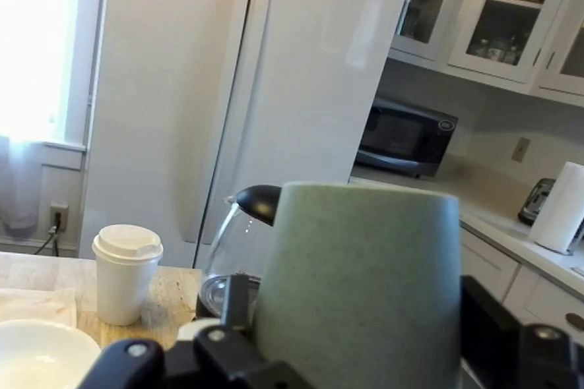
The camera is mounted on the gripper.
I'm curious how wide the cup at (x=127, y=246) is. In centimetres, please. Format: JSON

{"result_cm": 7}

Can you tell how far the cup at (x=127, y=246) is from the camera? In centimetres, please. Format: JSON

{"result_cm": 62}

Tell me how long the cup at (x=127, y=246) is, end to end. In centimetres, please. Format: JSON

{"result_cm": 14}

